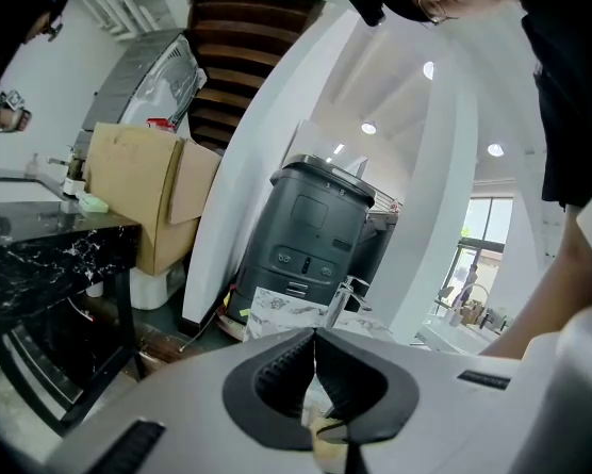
Q: Depth to the grey appliance at pixel (307, 241), please. [meters] Format: JSON
A: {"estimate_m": 0.763}
Q: Let me check the distance from pixel (364, 163) to the grey appliance at pixel (307, 241). [meters] Format: JSON
A: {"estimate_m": 5.332}
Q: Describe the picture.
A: A wide-angle view over a black gripper shows a white-walled room with a large dark grey container, a cardboard box, a black marble-patterned table, wooden stairs and people partly visible at the edges.
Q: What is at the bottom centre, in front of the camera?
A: A black two-fingered gripper
Q: depth of pixel (370, 320)
[meters] Format: JSON
A: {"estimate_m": 0.483}
Q: Find the depth of pixel (359, 246). [meters] Format: JSON
A: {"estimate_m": 1.153}
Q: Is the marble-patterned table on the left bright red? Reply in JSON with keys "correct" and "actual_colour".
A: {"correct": false, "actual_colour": "black with white veins"}
